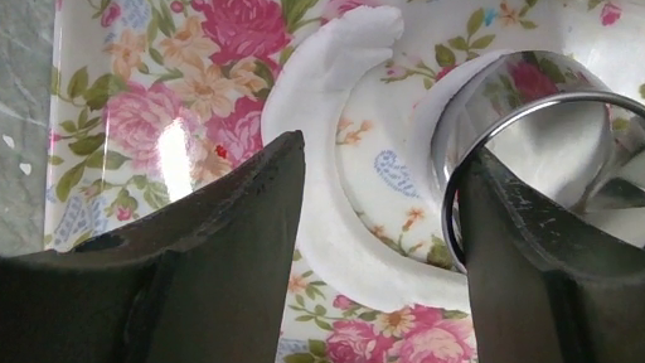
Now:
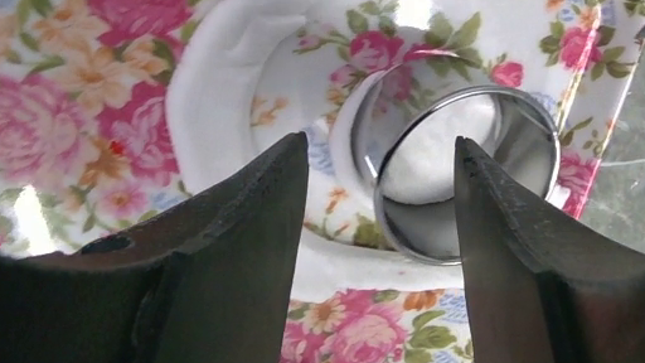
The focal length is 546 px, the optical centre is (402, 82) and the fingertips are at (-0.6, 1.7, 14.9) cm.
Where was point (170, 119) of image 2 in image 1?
[265, 131]
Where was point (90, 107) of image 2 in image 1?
[201, 115]
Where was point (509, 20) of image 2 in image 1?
[607, 63]
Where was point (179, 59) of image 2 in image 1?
[276, 80]
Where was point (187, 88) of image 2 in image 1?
[281, 106]
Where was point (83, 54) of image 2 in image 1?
[198, 70]
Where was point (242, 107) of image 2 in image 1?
[329, 127]
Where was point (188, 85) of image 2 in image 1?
[282, 103]
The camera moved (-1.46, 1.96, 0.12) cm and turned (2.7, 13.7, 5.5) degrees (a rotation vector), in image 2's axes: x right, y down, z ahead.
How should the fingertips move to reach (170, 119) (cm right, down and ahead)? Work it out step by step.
Match in image 1: (265, 131)
Lens distortion: small
With the camera's turn undone = (265, 131) rotated by (-2.7, -13.7, -5.5) degrees = (121, 184)
Disparity in y = 184 - 119 = 65 px
Pixels from centre = 184 - 82 = 102 px
Depth = (focal length * move down - pixels from centre * move ahead) / disparity = (546 * 1.96 - 102 * 0.12) / 65 = (1070.16 - 12.24) / 65 = 1057.92 / 65 = 16.3 cm
Right of the camera = (x - centre x) * depth / focal length = (170 - 402) * 16.3 / 546 = -6.9 cm
Down from the camera = (y - centre y) * depth / focal length = (119 - 82) * 16.3 / 546 = 1.1 cm
From the fingertips = (right, down, depth) - fingertips = (-6.9, 1.1, 16.3) - (-0.6, 1.7, 14.9) = (-6.3, -0.6, 1.4) cm
Between the fingers? no
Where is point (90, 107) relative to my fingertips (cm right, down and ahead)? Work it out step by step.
Match in image 1: (201, 115)
Lens distortion: small
With the camera's turn undone = (201, 115) rotated by (-2.7, -13.7, -5.5) degrees = (40, 176)
Disparity in y = 176 - 107 = 69 px
Pixels from centre = 176 - 82 = 94 px
Depth = (focal length * move down - pixels from centre * move ahead) / disparity = (546 * 1.96 - 94 * 0.12) / 69 = (1070.16 - 11.28) / 69 = 1058.88 / 69 = 15.3 cm
Right of the camera = (x - centre x) * depth / focal length = (90 - 402) * 15.3 / 546 = -8.7 cm
Down from the camera = (y - centre y) * depth / focal length = (107 - 82) * 15.3 / 546 = 0.7 cm
From the fingertips = (right, down, depth) - fingertips = (-8.7, 0.7, 15.3) - (-0.6, 1.7, 14.9) = (-8.1, -1.0, 0.4) cm
Between the fingers? no
